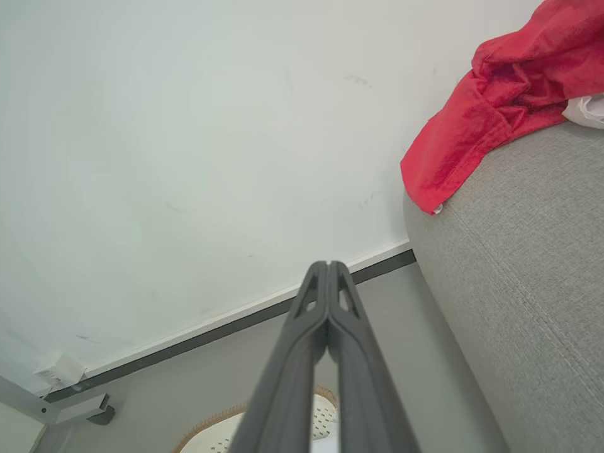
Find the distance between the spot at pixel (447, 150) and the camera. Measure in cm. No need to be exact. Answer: 33 cm.
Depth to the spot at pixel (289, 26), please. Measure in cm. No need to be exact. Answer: Maybe 50 cm.
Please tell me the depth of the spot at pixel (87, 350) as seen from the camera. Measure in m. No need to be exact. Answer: 0.89 m, roughly.
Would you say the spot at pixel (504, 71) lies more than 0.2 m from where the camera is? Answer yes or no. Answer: Yes.
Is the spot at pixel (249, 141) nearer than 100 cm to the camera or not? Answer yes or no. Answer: Yes.
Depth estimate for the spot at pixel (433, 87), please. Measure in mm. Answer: Roughly 536 mm.
